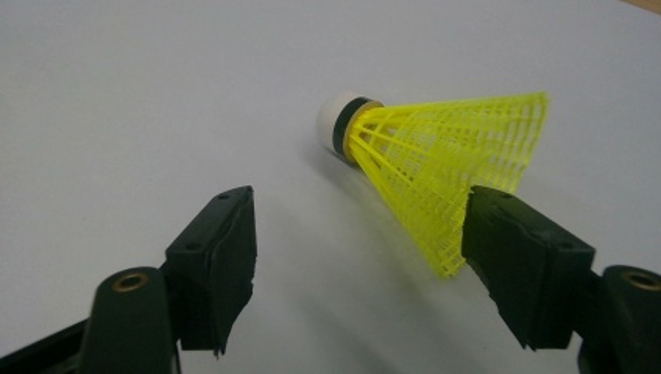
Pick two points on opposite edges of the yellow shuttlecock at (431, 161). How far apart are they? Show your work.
Real size ≈ 5.7 cm
Endpoints: (431, 102), (433, 266)
Apparent size = √((433 - 431)² + (266 - 102)²) = 164 px
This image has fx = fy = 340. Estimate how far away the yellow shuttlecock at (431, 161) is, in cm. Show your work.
Distance = focal length · real size / apparent size = 340 · 5.7 / 164 = 11.8 cm
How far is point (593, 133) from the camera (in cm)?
16.6
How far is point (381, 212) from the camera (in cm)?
13.8
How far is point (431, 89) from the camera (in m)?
0.18
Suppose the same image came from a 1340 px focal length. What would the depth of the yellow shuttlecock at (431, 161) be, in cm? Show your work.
Distance = focal length · real size / apparent size = 1340 · 5.7 / 164 = 46.6 cm
